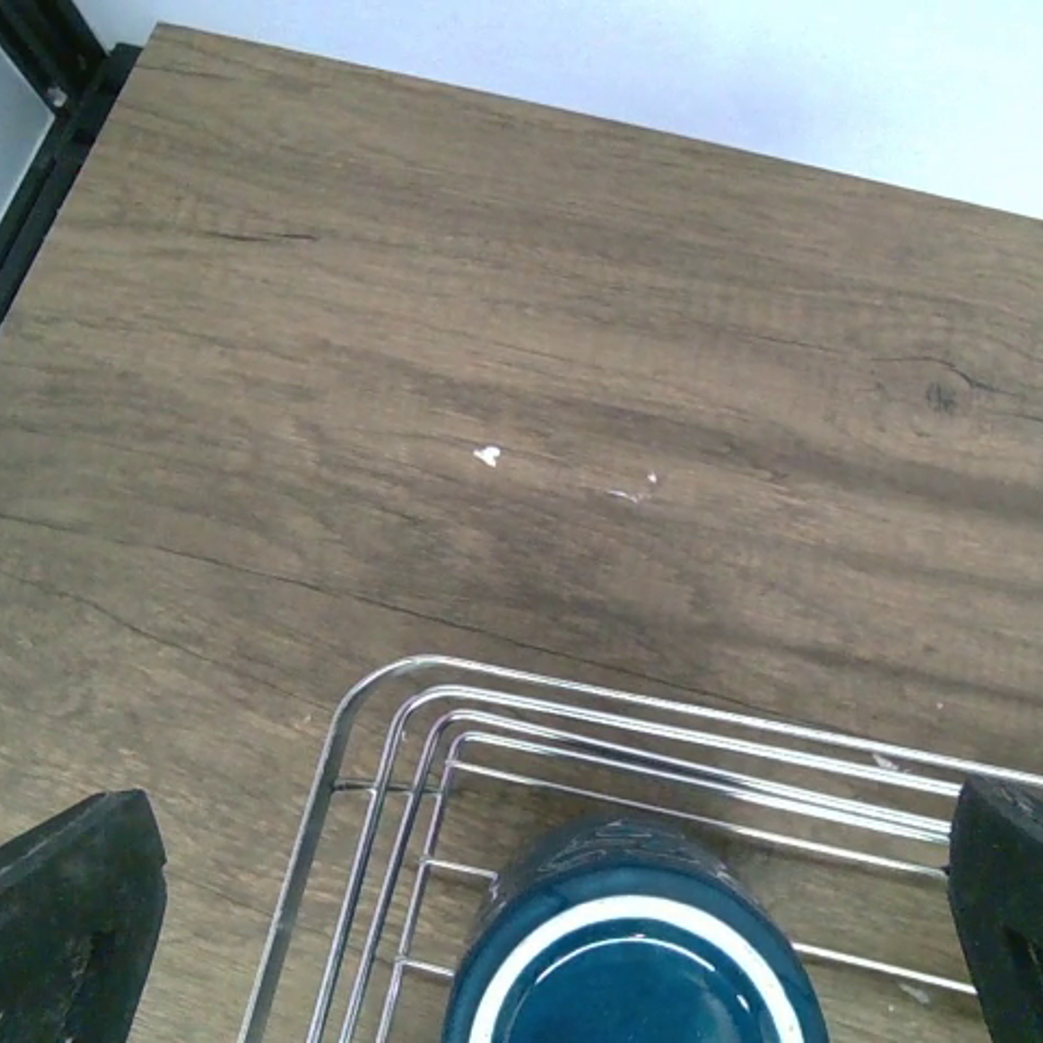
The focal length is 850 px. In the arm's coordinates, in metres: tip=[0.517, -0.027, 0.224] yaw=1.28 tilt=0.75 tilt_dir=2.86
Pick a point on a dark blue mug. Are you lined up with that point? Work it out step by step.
Dark blue mug: at (620, 933)
Going straight down, the gripper lands at: (564, 817)
Gap right in the picture ≈ 0.012 m
Gap up in the picture ≈ -0.022 m
Picture right, in the arm's axes = (cos(yaw), sin(yaw)) = (cos(1.28), sin(1.28)) = (0.287, 0.958)
Picture up, in the arm's axes = (-sin(yaw), cos(yaw)) = (-0.958, 0.287)
Move = gap right × picture right + gap up × picture up = 0.012 × (0.287, 0.958) + (-0.022) × (-0.958, 0.287) = (0.025, 0.005) m
Target = tip + move = (0.517, -0.027) + (0.025, 0.005) = (0.542, -0.022) m
Distance to move = √(0.025² + 0.005²) = 0.025 m
Lined up (within 0.02 m)? 0.025 ≥ 0.02, so no
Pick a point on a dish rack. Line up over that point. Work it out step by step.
Dish rack: at (450, 759)
Going straight down, the gripper lands at: (564, 817)
Gap right in the picture ≈ -0.037 m
Gap up in the picture ≈ 0.019 m
Picture right, in the arm's axes = (cos(yaw), sin(yaw)) = (cos(1.28), sin(1.28)) = (0.287, 0.958)
Picture up, in the arm's axes = (-sin(yaw), cos(yaw)) = (-0.958, 0.287)
Move = gap right × picture right + gap up × picture up = -0.037 × (0.287, 0.958) + 0.019 × (-0.958, 0.287) = (-0.029, -0.030) m
Target = tip + move = (0.517, -0.027) + (-0.029, -0.030) = (0.488, -0.057) m
Distance to move = √((-0.029)² + (-0.030)²) = 0.042 m
Lined up to begin with (within 0.02 m)? 0.042 ≥ 0.02, so no
